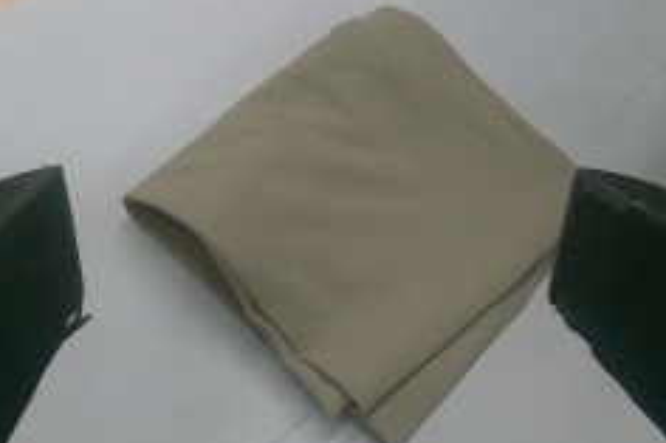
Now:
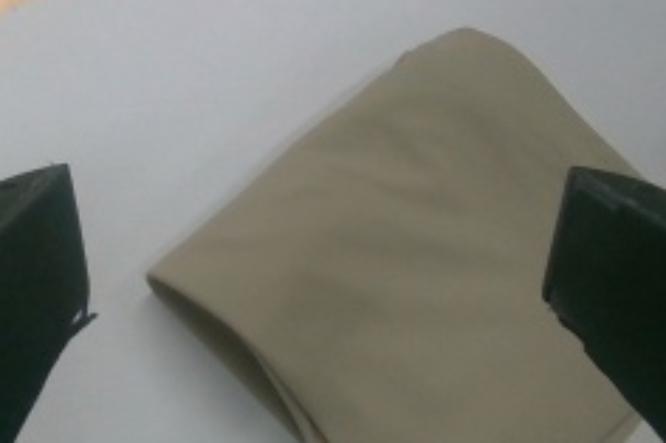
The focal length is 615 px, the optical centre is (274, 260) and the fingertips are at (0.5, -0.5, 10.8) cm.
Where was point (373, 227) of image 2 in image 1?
[309, 158]
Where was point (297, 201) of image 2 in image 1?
[247, 139]
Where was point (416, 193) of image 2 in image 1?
[344, 134]
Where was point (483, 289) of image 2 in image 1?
[397, 205]
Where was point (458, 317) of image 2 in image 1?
[376, 225]
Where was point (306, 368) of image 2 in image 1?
[251, 262]
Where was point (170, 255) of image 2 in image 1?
[144, 181]
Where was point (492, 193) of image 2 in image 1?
[406, 135]
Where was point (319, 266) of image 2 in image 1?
[266, 188]
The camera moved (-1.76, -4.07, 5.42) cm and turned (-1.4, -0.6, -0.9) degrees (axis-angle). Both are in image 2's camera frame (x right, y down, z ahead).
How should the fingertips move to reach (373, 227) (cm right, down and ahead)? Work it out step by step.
In image 1: (309, 158)
Lens distortion: small
Without the rotation = (309, 158) rotated by (1.4, 0.6, 0.9) degrees = (317, 143)
Parallax in y = 143 - 227 = -84 px
Pixels from centre = 143 - 260 = -117 px
Depth = (focal length * move down - pixels from centre * move ahead) / parallax = (615 * (-4.07) - (-117) * 5.42) / (-84) = (-2503.05 - (-634.14)) / (-84) = -1868.91 / (-84) = 22.2 cm
Right of the camera = (x - centre x) * depth / focal length = (373 - 274) * 22.2 / 615 = 3.6 cm
Down from the camera = (y - centre y) * depth / focal length = (227 - 260) * 22.2 / 615 = -1.2 cm
Offset = (right, down, depth) - fingertips = (3.6, -1.2, 22.2) - (0.5, -0.5, 10.8) = (3.1, -0.7, 11.4) cm
Between the fingers? no
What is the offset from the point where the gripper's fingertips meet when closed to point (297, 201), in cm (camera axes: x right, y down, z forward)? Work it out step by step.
In image 1: (247, 139)
Lens distortion: small
Without the rotation = (247, 139) rotated by (1.4, 0.6, 0.9) degrees = (255, 123)
Parallax in y = 123 - 201 = -78 px
Pixels from centre = 123 - 260 = -137 px
Depth = (focal length * move down - pixels from centre * move ahead) / parallax = (615 * (-4.07) - (-137) * 5.42) / (-78) = (-2503.05 - (-742.54)) / (-78) = -1760.51 / (-78) = 22.6 cm
Right of the camera = (x - centre x) * depth / focal length = (297 - 274) * 22.6 / 615 = 0.8 cm
Down from the camera = (y - centre y) * depth / focal length = (201 - 260) * 22.6 / 615 = -2.2 cm
Offset = (right, down, depth) - fingertips = (0.8, -2.2, 22.6) - (0.5, -0.5, 10.8) = (0.3, -1.7, 11.8) cm
Between the fingers? no
